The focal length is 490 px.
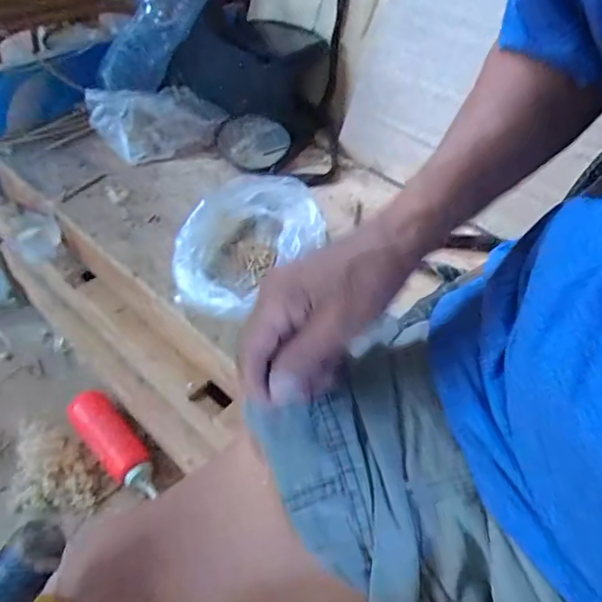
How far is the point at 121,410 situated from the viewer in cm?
67.6

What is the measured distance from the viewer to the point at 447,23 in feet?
1.902

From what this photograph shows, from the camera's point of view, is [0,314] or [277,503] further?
[0,314]

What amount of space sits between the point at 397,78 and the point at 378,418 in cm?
48.5

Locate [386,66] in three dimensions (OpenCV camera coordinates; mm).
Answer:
(110, -301, 618)

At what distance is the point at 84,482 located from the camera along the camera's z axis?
620 mm

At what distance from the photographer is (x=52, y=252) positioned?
0.585 m

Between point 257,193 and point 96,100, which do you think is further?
point 96,100

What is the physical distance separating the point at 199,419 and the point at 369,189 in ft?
1.197

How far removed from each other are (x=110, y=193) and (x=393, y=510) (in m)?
0.483

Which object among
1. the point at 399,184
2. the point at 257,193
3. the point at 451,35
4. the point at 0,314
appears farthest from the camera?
the point at 0,314

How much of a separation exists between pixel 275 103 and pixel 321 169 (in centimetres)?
15.3

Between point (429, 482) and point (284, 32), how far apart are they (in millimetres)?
674

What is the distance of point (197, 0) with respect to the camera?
70.0 centimetres

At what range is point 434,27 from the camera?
58.2cm

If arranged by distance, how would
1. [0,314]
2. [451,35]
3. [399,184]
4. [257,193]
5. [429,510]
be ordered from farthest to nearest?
[0,314] > [399,184] > [451,35] > [257,193] > [429,510]

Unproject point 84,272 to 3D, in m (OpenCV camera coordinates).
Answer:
(-0.268, -0.035, 0.597)

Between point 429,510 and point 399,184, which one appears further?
point 399,184

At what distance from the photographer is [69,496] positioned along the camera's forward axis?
24.13 inches

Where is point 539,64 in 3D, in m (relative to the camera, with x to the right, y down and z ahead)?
(0.141, -0.140, 0.285)

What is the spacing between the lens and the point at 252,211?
21.71 inches

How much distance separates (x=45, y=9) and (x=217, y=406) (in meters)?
0.687

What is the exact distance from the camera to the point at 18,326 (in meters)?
0.783
